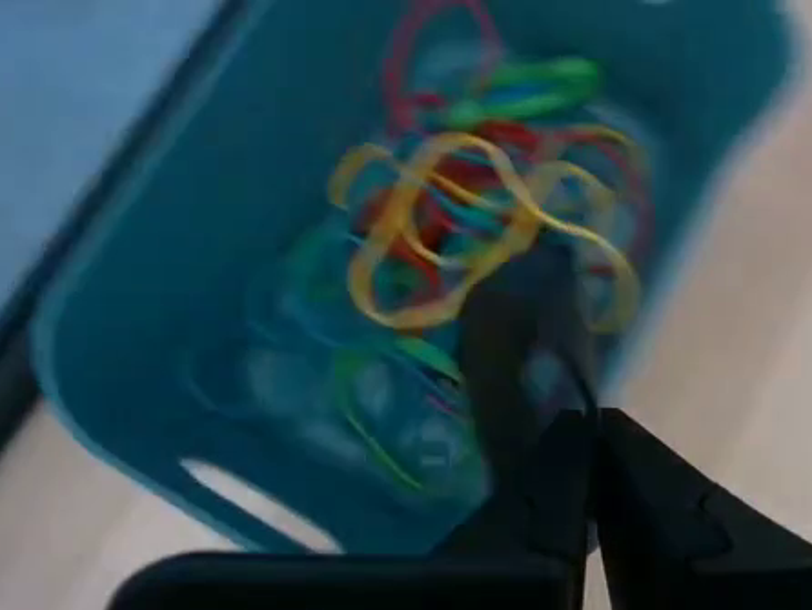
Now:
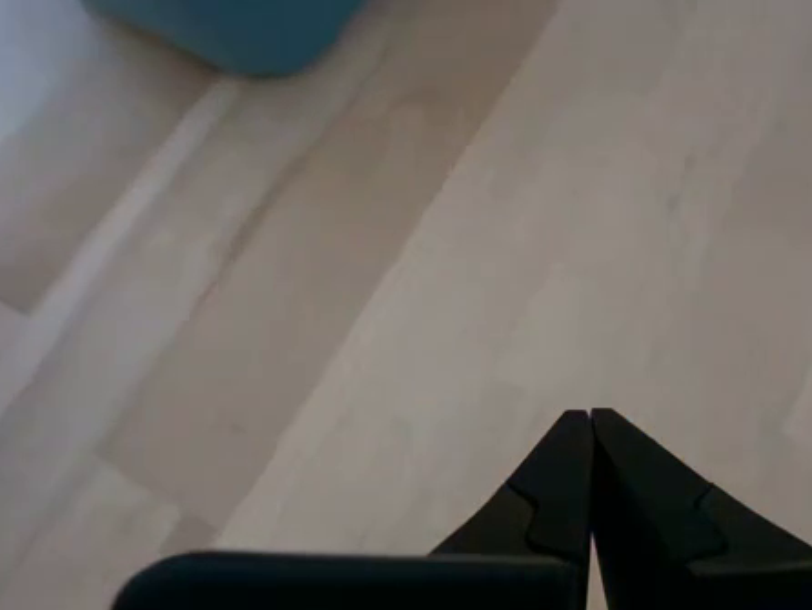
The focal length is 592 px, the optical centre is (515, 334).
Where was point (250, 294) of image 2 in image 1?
out of view
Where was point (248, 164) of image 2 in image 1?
out of view
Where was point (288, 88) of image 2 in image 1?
hidden
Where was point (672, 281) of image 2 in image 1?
out of view
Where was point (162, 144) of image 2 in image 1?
hidden
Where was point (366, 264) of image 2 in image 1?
out of view
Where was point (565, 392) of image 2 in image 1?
out of view
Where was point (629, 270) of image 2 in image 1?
out of view
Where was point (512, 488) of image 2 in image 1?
on the gripper
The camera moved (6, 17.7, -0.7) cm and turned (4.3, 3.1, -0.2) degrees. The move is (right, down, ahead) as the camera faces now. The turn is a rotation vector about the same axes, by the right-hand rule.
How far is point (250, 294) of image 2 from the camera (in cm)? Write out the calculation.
Match in image 1: out of view, so can't triangulate
Depth by eye ~ 19.6 cm
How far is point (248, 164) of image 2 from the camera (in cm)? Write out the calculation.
Match in image 1: out of view, so can't triangulate
Depth by eye ~ 20.8 cm
